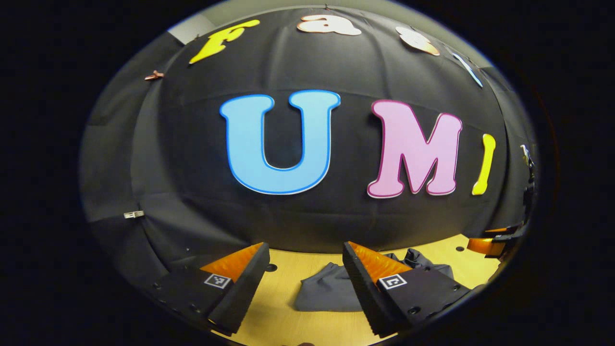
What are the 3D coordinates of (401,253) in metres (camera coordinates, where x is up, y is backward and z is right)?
(-0.368, -0.492, 0.400)

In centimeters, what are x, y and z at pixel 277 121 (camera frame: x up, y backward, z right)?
(16.6, -37.8, -8.0)

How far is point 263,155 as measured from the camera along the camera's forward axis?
0.397 meters

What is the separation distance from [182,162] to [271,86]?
0.430m

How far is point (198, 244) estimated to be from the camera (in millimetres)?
467

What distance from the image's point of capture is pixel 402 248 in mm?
516

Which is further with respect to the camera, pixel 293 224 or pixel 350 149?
pixel 293 224

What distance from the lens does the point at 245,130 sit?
38.4 centimetres

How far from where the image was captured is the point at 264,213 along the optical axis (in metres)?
0.470

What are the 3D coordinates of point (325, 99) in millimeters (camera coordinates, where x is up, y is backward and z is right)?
(231, -356, 48)

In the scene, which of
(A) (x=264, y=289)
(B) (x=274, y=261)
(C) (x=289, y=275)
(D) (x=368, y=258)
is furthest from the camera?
(B) (x=274, y=261)

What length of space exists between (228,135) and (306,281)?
0.566m

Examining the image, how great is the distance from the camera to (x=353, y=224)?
0.461 meters

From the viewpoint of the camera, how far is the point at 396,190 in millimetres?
396

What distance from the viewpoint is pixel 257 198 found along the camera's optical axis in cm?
44.7

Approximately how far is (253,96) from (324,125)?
0.225 meters

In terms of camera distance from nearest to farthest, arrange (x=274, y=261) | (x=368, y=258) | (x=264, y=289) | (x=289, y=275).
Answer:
1. (x=368, y=258)
2. (x=264, y=289)
3. (x=289, y=275)
4. (x=274, y=261)

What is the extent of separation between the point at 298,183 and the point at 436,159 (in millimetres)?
437

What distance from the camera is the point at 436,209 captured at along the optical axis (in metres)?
0.408

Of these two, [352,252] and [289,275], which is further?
[289,275]

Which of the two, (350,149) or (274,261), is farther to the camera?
(274,261)

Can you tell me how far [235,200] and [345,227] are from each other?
1.218ft

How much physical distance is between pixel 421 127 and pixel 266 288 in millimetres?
724
